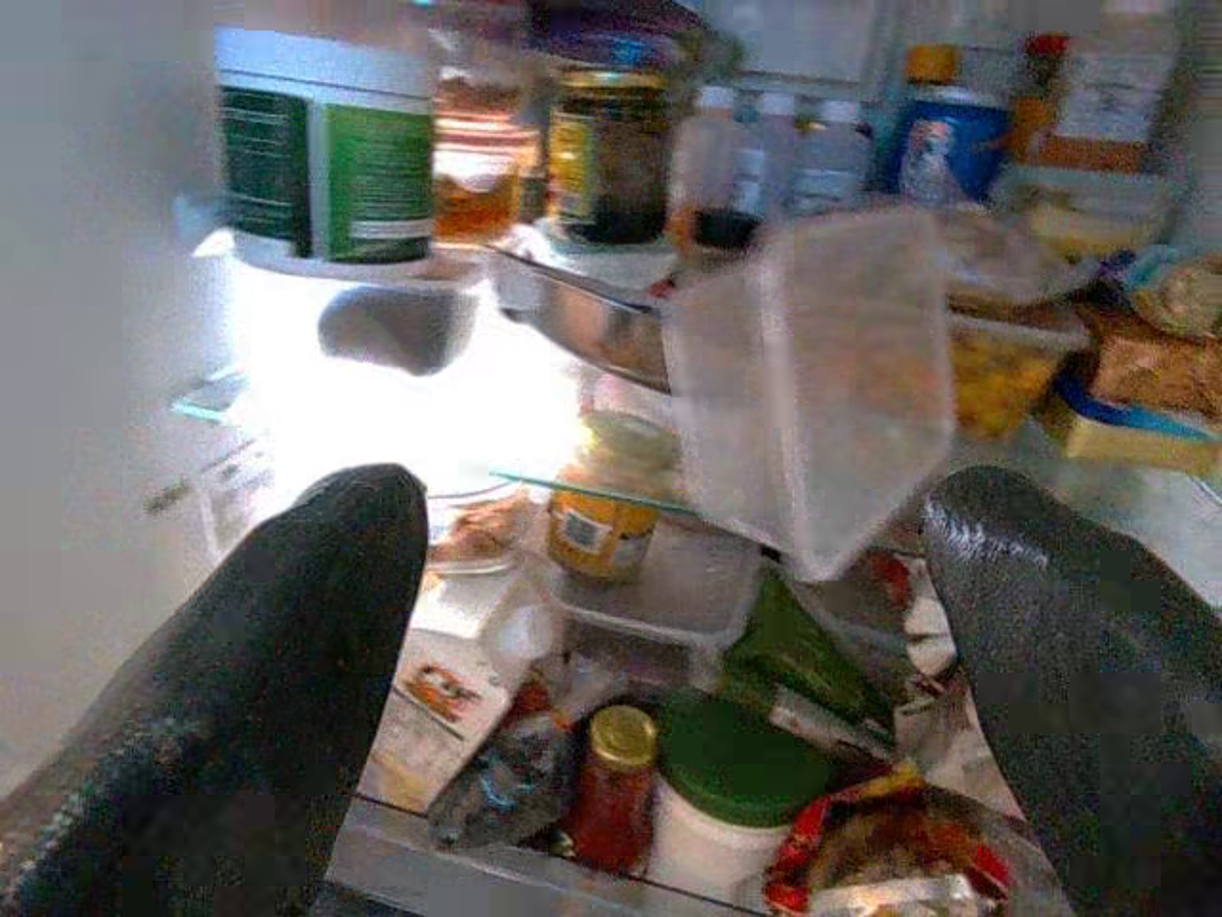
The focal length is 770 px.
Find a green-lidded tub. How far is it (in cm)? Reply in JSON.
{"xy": [736, 767], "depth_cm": 42.4}
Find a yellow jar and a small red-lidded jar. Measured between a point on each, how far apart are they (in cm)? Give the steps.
Yellow jar: at (608, 512), depth ≈ 45.2 cm
Small red-lidded jar: at (615, 784), depth ≈ 42.1 cm
Gap in the image plane ≈ 14.6 cm
Depth gap = 45.2 − 42.1 = 3.1 cm
Straight-line distance = √(gap in the image plane² + depth gap²) = √(14.6² + 3.1²) = 14.9 cm
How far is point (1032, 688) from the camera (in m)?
0.076
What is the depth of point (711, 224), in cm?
47.0
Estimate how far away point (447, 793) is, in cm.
44.4
